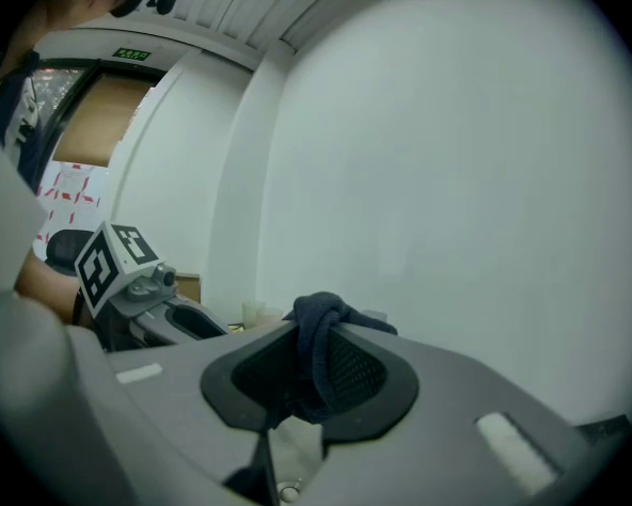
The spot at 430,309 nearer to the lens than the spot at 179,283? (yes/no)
yes
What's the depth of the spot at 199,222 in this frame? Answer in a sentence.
The z-distance from the camera to the spot at 199,222 is 73.9 centimeters.
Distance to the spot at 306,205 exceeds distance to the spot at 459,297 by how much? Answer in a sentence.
Compared with the spot at 459,297, the spot at 306,205 is farther from the lens by 26.8 centimeters.
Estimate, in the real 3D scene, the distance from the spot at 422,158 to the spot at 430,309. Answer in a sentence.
Going straight from the spot at 422,158 to the spot at 430,309 covers 25.8 centimeters.
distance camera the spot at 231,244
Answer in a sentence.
The spot at 231,244 has a depth from the camera of 58.7 centimeters.
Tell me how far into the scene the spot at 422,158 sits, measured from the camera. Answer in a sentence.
Measured from the camera, the spot at 422,158 is 23.4 centimeters away.
